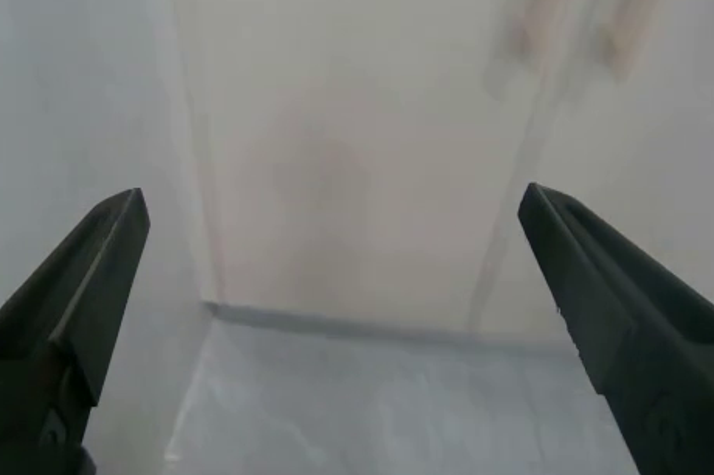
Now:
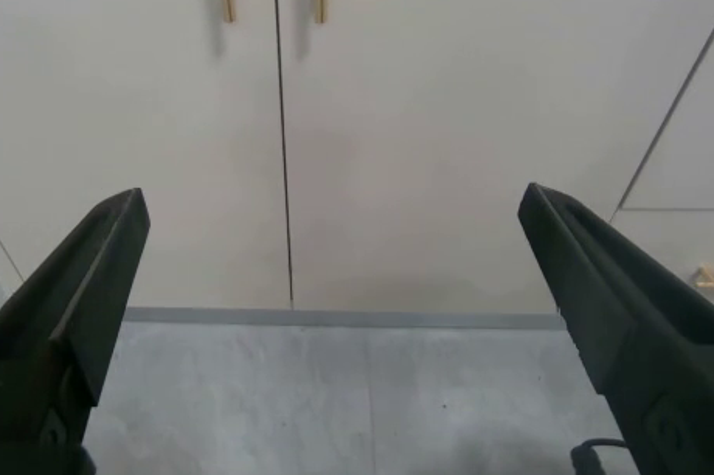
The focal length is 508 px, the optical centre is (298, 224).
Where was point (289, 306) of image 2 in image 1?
[466, 329]
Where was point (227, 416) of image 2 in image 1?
[396, 434]
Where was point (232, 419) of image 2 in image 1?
[401, 437]
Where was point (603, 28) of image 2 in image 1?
out of view
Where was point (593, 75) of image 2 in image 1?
out of view
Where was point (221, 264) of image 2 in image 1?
[414, 289]
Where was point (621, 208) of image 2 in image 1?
out of view
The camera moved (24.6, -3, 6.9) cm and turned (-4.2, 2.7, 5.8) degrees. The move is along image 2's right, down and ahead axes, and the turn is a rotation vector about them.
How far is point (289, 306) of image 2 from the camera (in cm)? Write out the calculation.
In image 1: (466, 329)
Lens distortion: small
With the camera's turn undone = (466, 329) rotated by (4.2, -2.7, -5.8) degrees = (446, 274)
Shift in x = 446 − 289 = 157 px
Pixels from centre = 446 − 298 = 148 px
Depth = (focal length × move right − pixels from centre × move ahead) ÷ shift = (508 × 24.6 − 148 × 6.9) ÷ 157 = (12496.8 − 1021.2) ÷ 157 = 11475.6 ÷ 157 = 73.1 cm
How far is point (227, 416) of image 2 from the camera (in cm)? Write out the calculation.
In image 1: (396, 434)
Lens distortion: small
With the camera's turn undone = (396, 434) rotated by (4.2, -2.7, -5.8) degrees = (387, 381)
Shift in x = 387 − 227 = 160 px
Pixels from centre = 387 − 298 = 89 px
Depth = (focal length × move right − pixels from centre × move ahead) ÷ shift = (508 × 24.6 − 89 × 6.9) ÷ 160 = (12496.8 − 614.1) ÷ 160 = 11882.7 ÷ 160 = 74.3 cm
